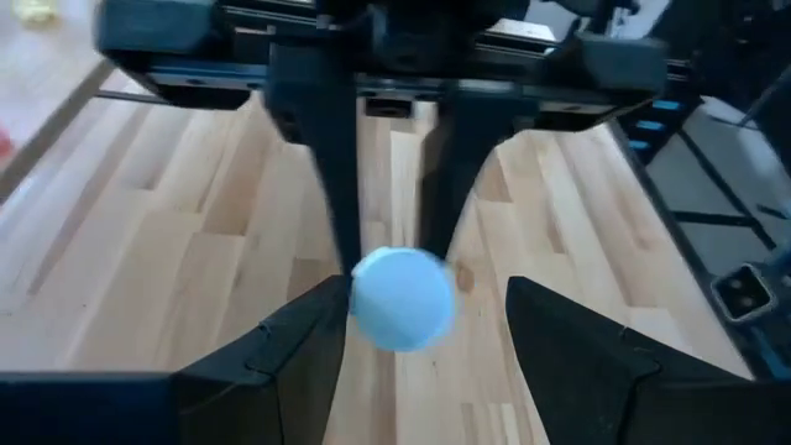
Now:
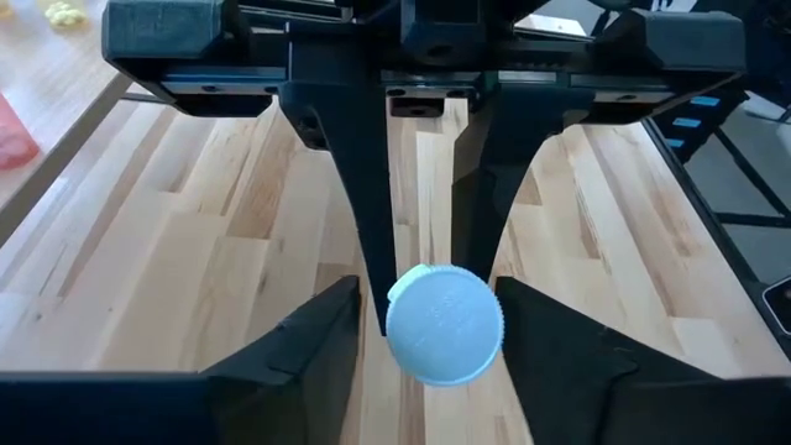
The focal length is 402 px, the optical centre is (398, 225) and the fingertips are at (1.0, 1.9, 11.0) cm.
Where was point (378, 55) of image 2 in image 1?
[353, 58]
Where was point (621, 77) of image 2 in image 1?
[568, 89]
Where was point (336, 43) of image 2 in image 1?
[314, 46]
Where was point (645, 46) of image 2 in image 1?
[584, 66]
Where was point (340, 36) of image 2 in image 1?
[318, 40]
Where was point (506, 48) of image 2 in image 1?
[466, 60]
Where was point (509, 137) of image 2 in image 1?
[468, 139]
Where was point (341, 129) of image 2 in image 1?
[318, 124]
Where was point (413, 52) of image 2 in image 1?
[383, 59]
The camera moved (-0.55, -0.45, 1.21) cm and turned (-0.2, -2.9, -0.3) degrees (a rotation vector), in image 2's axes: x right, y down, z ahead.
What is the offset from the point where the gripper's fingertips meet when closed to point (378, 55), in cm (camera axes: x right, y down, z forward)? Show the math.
In image 1: (353, 58)
Lens distortion: small
Corrected for the turn = (353, 58) rotated by (0.2, 2.9, 0.3) degrees = (374, 57)
Disparity in x = 374 − 378 = -4 px, too small to triangulate
Depth ≈ 12.2 cm
Right of the camera = (x − centre x) × depth / focal length = (378 − 398) × 12.2 / 402 = -0.6 cm
Down from the camera = (y − centre y) × depth / focal length = (55 − 225) × 12.2 / 402 = -5.2 cm
Offset = (right, down, depth) − fingertips = (-0.6, -5.2, 12.2) − (1.0, 1.9, 11.0) = (-1.6, -7.1, 1.2) cm
Between the fingers? no
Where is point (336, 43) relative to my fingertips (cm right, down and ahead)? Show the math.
In image 1: (314, 46)
Lens distortion: small
Corrected for the turn = (314, 46) rotated by (0.2, 2.9, 0.3) degrees = (336, 46)
Disparity in y = 46 − 43 = 3 px, too small to triangulate
Depth ≈ 11.8 cm
Right of the camera = (x − centre x) × depth / focal length = (336 − 398) × 11.8 / 402 = -1.8 cm
Down from the camera = (y − centre y) × depth / focal length = (43 − 225) × 11.8 / 402 = -5.3 cm
Offset = (right, down, depth) − fingertips = (-1.8, -5.3, 11.8) − (1.0, 1.9, 11.0) = (-2.8, -7.2, 0.8) cm
Between the fingers? no
